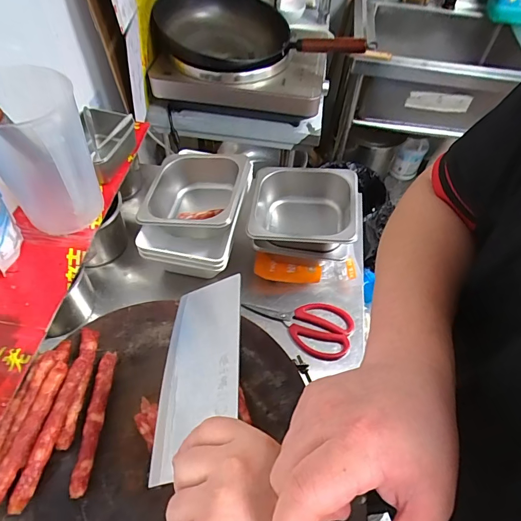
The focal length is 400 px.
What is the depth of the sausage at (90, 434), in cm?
47.2
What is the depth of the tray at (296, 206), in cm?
67.2
